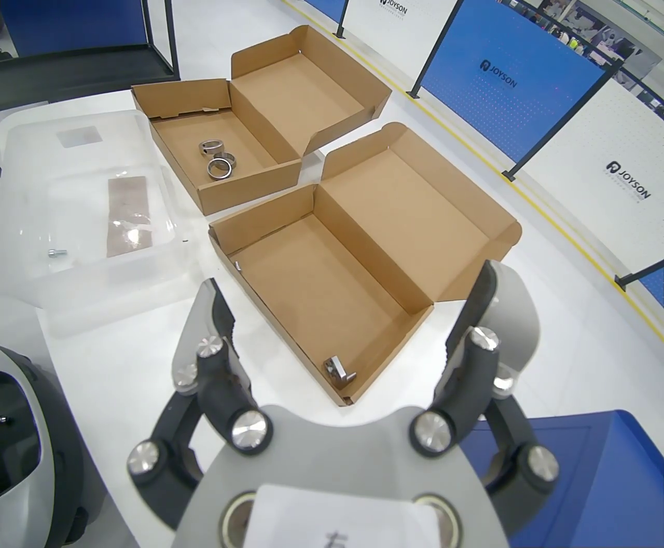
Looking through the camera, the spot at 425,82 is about 275 centimeters away.
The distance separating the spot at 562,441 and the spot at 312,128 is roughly 70 centimeters.
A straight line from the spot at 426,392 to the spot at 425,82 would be 332 centimeters long.
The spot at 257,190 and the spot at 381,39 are 355 centimeters apart.
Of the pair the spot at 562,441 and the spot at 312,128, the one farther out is the spot at 312,128.
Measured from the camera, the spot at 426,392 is 40 centimeters away.
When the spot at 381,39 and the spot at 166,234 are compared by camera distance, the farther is the spot at 381,39.
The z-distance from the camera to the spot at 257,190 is 49 centimeters.
